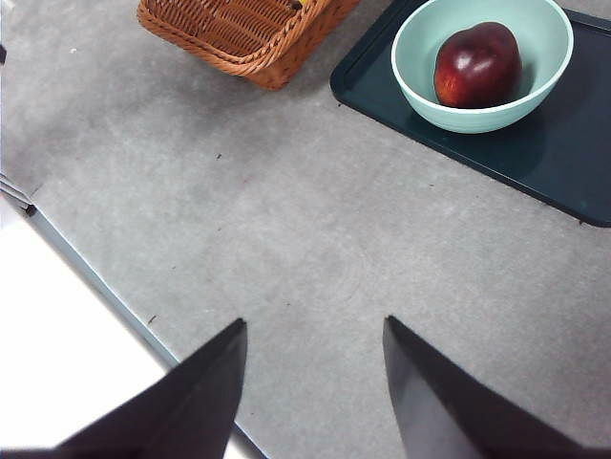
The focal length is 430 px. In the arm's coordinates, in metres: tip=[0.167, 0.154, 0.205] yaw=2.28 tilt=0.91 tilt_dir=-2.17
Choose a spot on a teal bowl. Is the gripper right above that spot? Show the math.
Teal bowl: at (482, 113)
Where the gripper would land: (402, 406)
Error right in the image ≈ 0.076 m
Error up in the image ≈ 0.171 m
Image right, in the arm's axes = (cos(yaw), sin(yaw)) = (cos(2.28), sin(2.28)) = (-0.651, 0.759)
Image up, in the arm's axes = (-sin(yaw), cos(yaw)) = (-0.759, -0.651)
Move = error right × image right + error up × image up = 0.076 × (-0.651, 0.759) + 0.171 × (-0.759, -0.651) = (-0.179, -0.054) m
New position = tip + move = (0.167, 0.154) + (-0.179, -0.054) = (-0.012, 0.100) m
Length of the move = √((-0.179)² + (-0.054)²) = 0.187 m
Lined up (within 0.02 m)? 0.187 ≥ 0.02, so no
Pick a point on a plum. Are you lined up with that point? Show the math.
Plum: at (478, 63)
Where the gripper would land: (402, 406)
Error right in the image ≈ 0.080 m
Error up in the image ≈ 0.212 m
Image right, in the arm's axes = (cos(yaw), sin(yaw)) = (cos(2.28), sin(2.28)) = (-0.651, 0.759)
Image up, in the arm's axes = (-sin(yaw), cos(yaw)) = (-0.759, -0.651)
Move = error right × image right + error up × image up = 0.080 × (-0.651, 0.759) + 0.212 × (-0.759, -0.651) = (-0.213, -0.077) m
New position = tip + move = (0.167, 0.154) + (-0.213, -0.077) = (-0.046, 0.077) m
Length of the move = √((-0.213)² + (-0.077)²) = 0.226 m
Lined up (within 0.02 m)? 0.226 ≥ 0.02, so no
